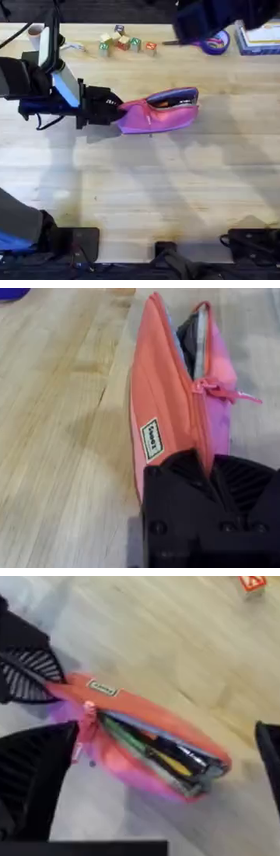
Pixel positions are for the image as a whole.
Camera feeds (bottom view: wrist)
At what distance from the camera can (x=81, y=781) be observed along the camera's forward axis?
1.642 feet

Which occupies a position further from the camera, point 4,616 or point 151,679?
point 151,679

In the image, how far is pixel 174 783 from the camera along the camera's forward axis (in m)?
0.419

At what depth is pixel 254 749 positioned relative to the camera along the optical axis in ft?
1.609

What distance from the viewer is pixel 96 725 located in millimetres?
433

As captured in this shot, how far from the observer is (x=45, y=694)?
44.1cm

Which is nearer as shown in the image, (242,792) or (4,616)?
(4,616)

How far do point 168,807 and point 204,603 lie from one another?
272 mm

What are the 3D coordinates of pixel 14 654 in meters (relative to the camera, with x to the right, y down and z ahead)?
(-0.128, -0.064, 0.409)

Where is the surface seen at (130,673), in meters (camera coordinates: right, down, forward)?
(-0.012, -0.056, 0.517)

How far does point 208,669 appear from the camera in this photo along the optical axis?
0.510 metres

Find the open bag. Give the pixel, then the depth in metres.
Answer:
(136, 760), 0.430 metres

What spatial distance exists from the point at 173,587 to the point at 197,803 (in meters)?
0.289

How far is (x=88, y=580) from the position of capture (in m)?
0.541

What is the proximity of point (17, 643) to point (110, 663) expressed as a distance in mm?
144

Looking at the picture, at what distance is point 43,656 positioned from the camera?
0.422 metres

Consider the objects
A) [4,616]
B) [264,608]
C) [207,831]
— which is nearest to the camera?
[4,616]

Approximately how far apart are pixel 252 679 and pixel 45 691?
25.9cm
